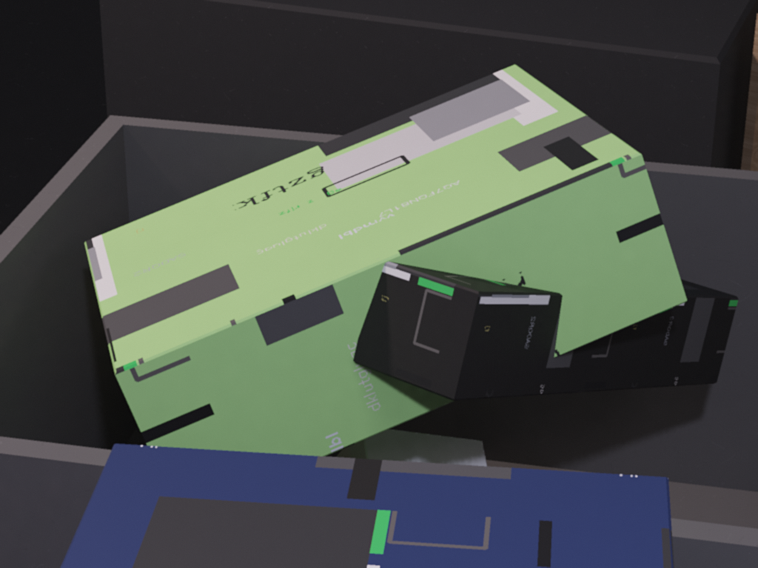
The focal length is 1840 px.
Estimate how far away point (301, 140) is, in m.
0.875
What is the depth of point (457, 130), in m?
0.747
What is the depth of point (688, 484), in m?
0.915
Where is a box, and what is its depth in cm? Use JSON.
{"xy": [303, 268], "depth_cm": 66.7}
